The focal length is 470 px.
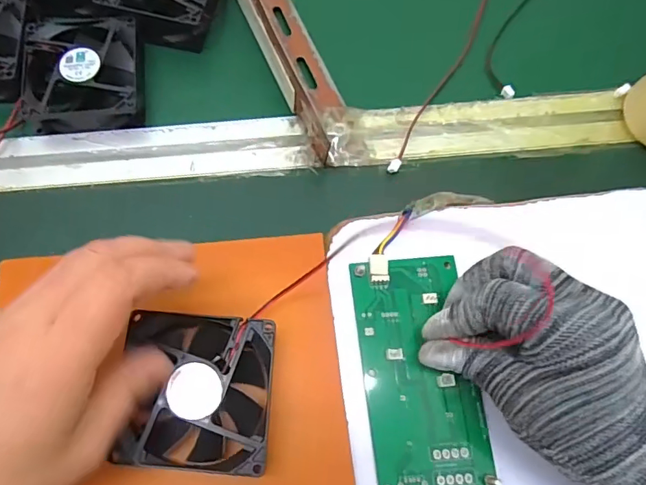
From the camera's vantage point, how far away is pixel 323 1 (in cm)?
55.4

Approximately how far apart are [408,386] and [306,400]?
0.060 metres

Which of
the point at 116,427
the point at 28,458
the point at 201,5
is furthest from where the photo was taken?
the point at 201,5

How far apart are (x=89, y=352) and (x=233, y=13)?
323 mm

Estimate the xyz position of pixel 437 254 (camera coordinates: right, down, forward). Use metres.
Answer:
(0.069, 0.009, 0.308)

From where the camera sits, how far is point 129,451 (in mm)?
222

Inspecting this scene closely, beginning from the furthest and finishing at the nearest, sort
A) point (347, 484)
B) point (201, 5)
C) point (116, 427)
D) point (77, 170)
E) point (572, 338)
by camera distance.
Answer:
1. point (201, 5)
2. point (77, 170)
3. point (347, 484)
4. point (572, 338)
5. point (116, 427)

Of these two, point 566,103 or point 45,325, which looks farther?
point 566,103

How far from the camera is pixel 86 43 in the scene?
0.351m

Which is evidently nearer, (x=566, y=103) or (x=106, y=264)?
(x=106, y=264)

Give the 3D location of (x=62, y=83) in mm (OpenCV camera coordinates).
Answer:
(-187, -112, 329)

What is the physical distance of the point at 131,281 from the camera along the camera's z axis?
175mm

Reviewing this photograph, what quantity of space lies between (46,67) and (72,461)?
0.283 metres

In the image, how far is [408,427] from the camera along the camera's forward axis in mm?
266

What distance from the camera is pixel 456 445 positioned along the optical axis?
0.265 metres

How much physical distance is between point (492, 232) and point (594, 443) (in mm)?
140

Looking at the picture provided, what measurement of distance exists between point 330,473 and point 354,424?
30 mm

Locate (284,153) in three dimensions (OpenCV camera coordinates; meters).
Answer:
(-0.029, -0.061, 0.343)

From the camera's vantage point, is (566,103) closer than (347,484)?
No

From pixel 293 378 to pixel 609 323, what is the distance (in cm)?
15.3

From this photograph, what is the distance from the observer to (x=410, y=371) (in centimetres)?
27.7

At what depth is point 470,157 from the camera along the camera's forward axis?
1.176 ft

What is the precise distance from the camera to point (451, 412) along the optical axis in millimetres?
271
